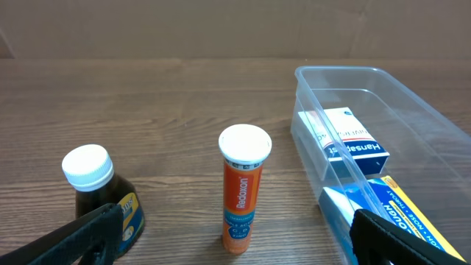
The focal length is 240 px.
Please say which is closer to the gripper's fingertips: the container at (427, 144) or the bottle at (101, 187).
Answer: bottle
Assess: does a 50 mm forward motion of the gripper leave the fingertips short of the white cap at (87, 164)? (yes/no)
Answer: yes
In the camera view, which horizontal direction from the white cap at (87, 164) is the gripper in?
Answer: right
